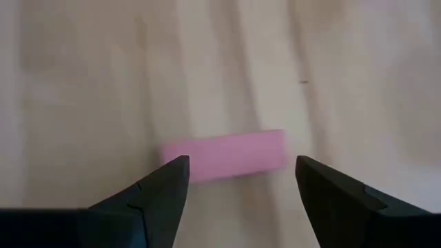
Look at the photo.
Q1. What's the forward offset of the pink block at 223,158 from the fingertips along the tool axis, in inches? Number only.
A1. 1.1

